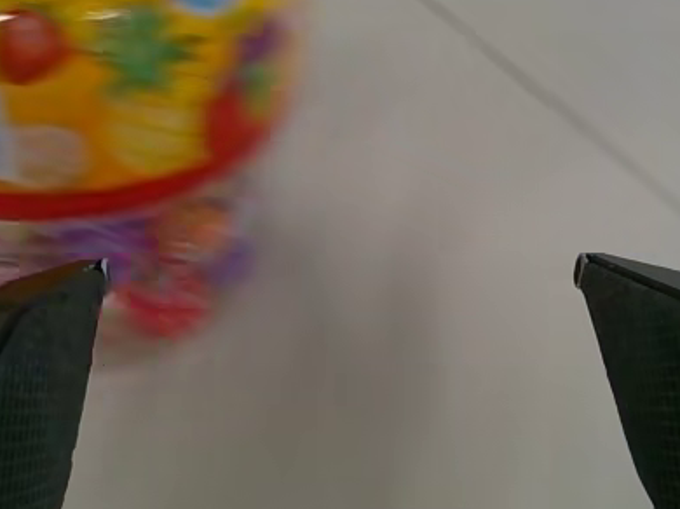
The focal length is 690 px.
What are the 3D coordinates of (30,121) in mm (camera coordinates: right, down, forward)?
(-51, -22, 111)

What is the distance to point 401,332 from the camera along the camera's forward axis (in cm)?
21.2

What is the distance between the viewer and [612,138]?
325 mm

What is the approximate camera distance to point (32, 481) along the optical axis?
7.4cm

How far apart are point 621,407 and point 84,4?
9.6cm

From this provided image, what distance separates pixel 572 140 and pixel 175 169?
233 mm

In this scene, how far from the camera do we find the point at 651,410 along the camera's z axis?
84 mm

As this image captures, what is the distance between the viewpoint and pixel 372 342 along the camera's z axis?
20.7 centimetres

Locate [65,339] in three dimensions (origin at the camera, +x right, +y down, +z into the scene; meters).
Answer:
(-0.034, 0.010, 0.083)

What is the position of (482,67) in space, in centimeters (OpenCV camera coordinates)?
(7.2, -9.6, 34.9)

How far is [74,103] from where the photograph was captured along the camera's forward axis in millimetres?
112

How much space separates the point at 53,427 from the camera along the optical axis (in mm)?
80

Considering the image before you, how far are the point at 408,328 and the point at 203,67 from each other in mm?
116

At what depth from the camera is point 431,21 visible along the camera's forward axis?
37.6cm

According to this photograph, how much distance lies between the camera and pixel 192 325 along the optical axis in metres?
0.191
